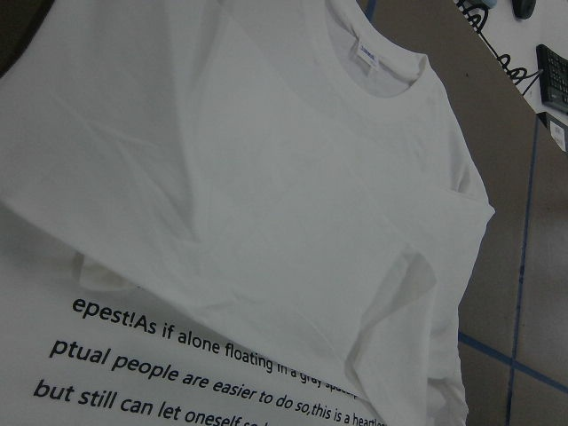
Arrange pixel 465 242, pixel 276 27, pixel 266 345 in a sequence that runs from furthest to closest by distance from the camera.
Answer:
pixel 465 242 → pixel 276 27 → pixel 266 345

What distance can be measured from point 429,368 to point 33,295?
1.163ft

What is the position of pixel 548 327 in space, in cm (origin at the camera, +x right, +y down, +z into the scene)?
(40.4, 17.1, 62.9)

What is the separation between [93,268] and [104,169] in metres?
0.057

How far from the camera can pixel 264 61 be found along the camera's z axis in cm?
32.3

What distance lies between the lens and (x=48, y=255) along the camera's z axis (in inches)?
8.48

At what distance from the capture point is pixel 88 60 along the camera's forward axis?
237 millimetres

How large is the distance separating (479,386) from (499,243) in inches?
7.34

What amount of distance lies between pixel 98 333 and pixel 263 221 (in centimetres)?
13.2

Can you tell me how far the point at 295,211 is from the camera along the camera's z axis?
1.074ft

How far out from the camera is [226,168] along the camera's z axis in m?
0.290

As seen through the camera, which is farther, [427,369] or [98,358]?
[427,369]

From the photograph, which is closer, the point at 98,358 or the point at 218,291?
the point at 98,358

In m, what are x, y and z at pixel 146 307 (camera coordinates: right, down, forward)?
(-0.082, 0.055, 0.246)

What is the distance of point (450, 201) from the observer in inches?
18.43

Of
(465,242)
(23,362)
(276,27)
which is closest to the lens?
(23,362)

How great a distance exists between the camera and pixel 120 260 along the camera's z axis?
23.6 centimetres

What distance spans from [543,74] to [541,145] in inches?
16.70

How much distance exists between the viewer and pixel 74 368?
219 mm

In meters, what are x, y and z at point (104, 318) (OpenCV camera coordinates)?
(-0.100, 0.057, 0.230)

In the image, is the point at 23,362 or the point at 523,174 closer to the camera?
the point at 23,362

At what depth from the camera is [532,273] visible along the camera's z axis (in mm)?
612

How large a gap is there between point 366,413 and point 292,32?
32.9cm
